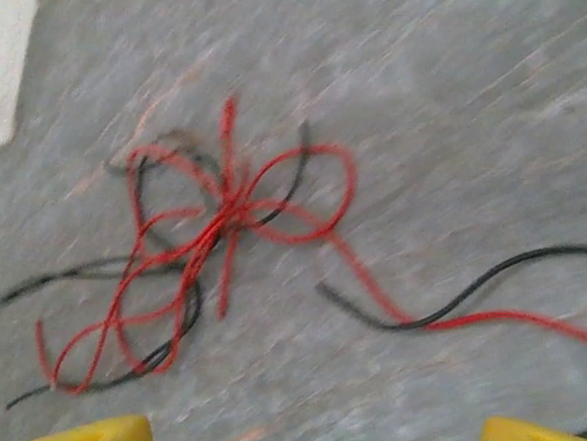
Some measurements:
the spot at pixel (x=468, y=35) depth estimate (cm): 28
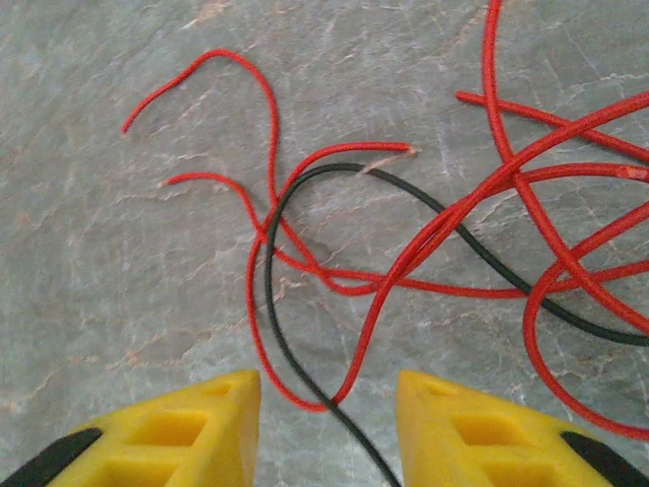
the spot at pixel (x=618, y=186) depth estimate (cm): 12
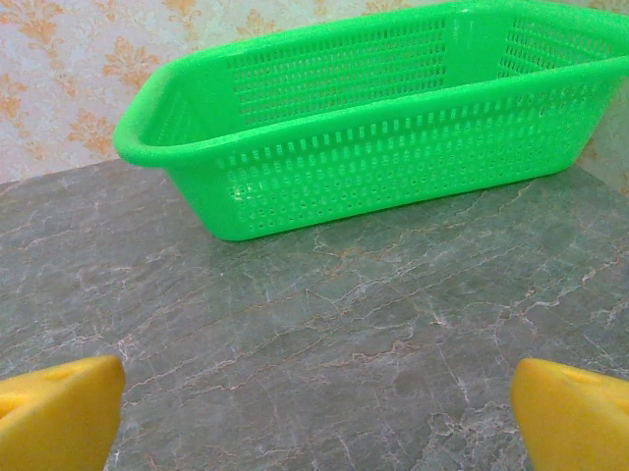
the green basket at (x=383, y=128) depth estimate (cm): 23
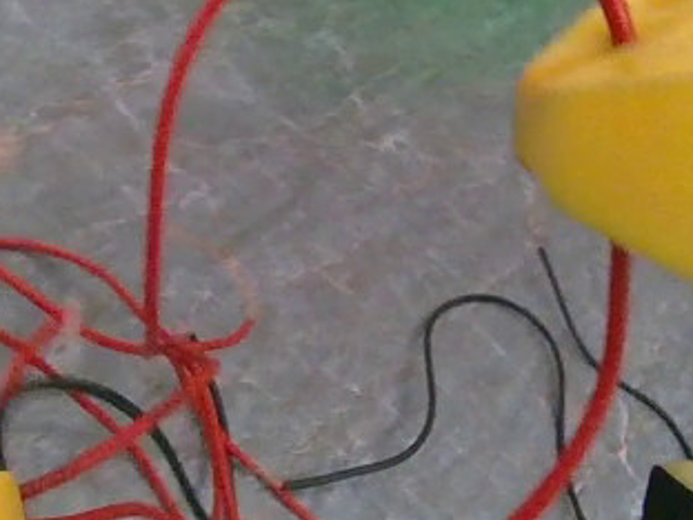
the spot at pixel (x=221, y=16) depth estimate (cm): 44
